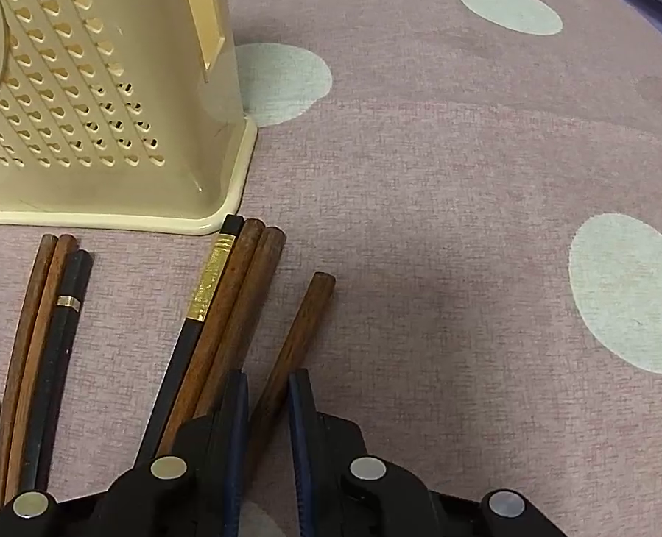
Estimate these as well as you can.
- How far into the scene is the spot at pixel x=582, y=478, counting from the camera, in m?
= 0.11
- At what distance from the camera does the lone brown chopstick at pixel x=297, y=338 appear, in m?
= 0.13
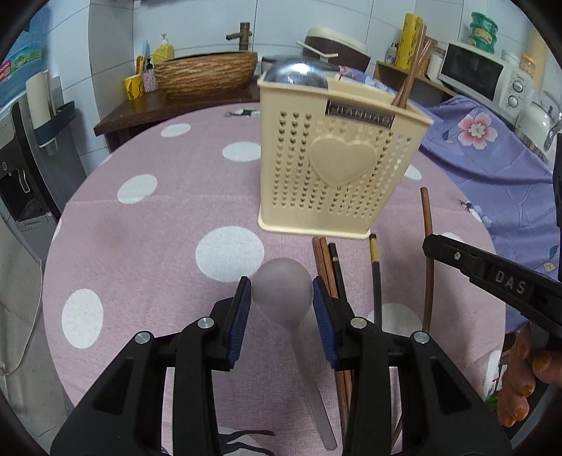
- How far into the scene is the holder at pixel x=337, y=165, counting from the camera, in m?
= 0.17
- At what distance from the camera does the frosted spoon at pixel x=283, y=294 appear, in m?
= 0.12
